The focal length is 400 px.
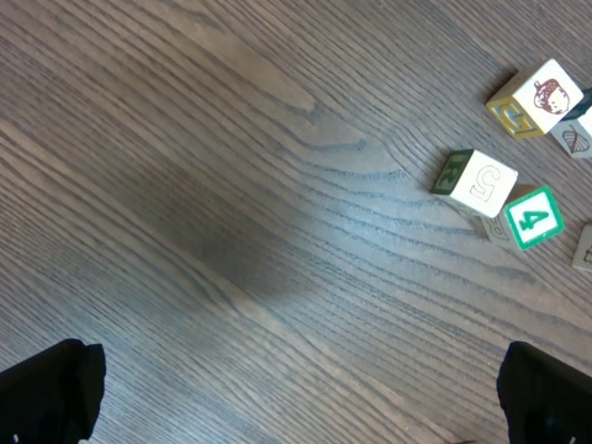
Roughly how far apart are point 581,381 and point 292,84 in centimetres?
21.1

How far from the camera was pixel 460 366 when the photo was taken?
0.272 meters

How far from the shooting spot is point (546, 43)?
253 mm

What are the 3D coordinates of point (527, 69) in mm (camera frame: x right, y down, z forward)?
(135, -89, 236)

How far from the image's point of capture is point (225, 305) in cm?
25.5

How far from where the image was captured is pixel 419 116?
0.252m

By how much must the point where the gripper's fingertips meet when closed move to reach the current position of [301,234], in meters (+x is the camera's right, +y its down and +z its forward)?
(0.007, -0.026, 0.159)

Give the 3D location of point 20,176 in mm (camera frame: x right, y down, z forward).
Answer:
(-167, -27, 236)

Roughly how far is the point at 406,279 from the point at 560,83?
143 millimetres

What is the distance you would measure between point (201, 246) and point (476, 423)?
0.736 feet

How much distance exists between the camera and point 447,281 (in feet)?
0.869

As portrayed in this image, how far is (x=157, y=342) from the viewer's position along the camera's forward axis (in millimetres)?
254

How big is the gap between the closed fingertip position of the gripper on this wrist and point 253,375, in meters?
0.181

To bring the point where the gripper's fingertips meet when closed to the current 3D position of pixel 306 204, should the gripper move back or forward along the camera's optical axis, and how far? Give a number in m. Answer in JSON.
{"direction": "forward", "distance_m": 0.157}

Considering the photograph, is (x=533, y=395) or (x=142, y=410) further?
(x=142, y=410)

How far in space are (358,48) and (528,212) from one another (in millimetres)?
139

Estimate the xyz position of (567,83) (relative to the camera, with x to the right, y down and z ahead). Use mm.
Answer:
(152, -78, 226)

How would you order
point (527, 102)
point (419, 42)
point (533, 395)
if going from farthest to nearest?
point (419, 42) → point (527, 102) → point (533, 395)

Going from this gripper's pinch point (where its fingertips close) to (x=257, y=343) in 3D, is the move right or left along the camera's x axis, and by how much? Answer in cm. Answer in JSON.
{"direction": "left", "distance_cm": 2.2}

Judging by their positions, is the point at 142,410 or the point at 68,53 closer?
the point at 68,53

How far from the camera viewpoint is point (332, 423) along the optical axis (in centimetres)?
26.9

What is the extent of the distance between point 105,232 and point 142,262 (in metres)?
0.029

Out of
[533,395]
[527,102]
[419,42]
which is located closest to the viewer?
[533,395]

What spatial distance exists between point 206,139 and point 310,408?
0.188 metres

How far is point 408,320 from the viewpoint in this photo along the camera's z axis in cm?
26.6

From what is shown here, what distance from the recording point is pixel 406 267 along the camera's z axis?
26.2cm
